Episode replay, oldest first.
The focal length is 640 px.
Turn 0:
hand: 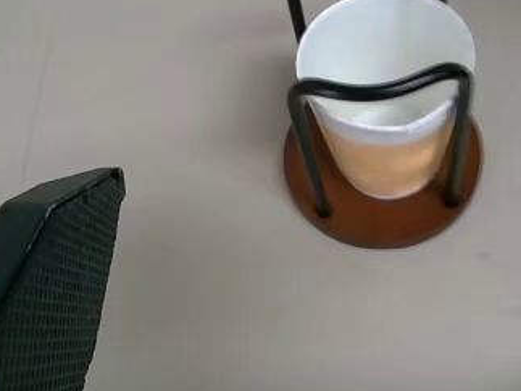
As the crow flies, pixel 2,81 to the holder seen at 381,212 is 26.1 cm.
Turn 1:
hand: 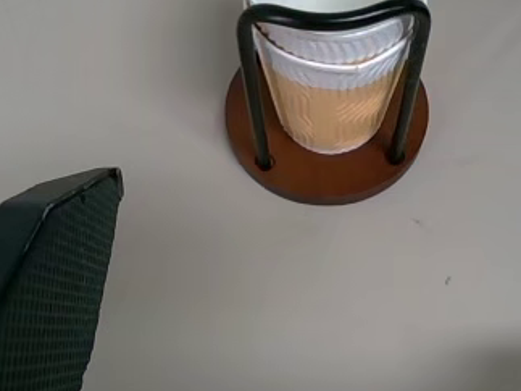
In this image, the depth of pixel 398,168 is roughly 30.9 cm.
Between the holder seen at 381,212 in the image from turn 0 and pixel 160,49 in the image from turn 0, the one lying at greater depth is pixel 160,49 in the image from turn 0.
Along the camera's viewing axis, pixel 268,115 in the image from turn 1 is 32.1 cm out.
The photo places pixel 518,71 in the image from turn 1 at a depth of 33.6 cm.
